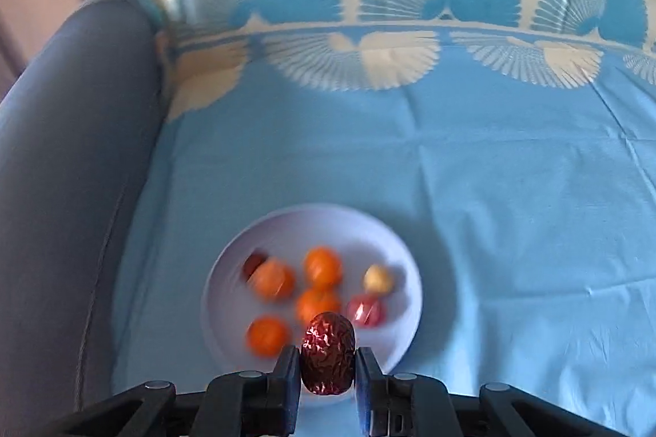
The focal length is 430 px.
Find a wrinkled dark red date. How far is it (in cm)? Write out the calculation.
Position in the image: (329, 353)
Edge pixels: (327, 312), (327, 395)
Size in pixels = 395 - 312 = 83 px
Actual size: about 2.9 cm
Depth = focal length * actual size / size in pixels = 430 * 2.9 / 83 = 15.0 cm
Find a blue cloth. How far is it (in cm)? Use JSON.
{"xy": [541, 191], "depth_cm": 44.9}
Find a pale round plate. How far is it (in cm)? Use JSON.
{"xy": [398, 246], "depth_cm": 40.0}
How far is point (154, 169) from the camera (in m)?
0.515
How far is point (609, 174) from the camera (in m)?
0.454
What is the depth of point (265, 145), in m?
0.517
